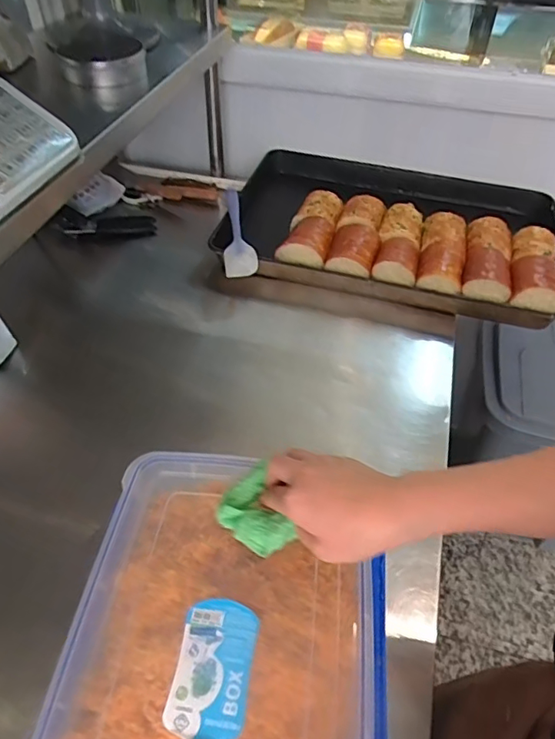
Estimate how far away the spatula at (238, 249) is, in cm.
91.5
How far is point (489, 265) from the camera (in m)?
0.836
